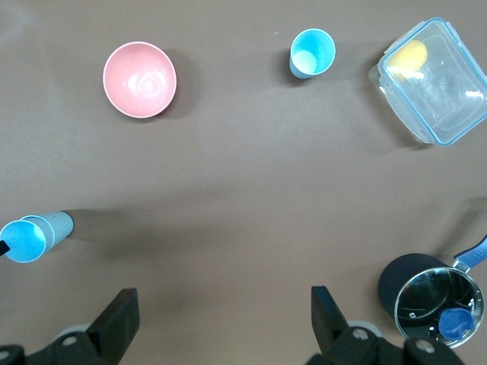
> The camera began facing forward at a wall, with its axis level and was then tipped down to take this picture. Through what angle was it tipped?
~82°
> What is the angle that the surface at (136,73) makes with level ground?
~23°
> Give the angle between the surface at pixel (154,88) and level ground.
~5°
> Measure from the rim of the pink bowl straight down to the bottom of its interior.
~0.037 m
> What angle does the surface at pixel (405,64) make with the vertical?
~82°
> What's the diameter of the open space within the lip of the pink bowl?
~0.123 m
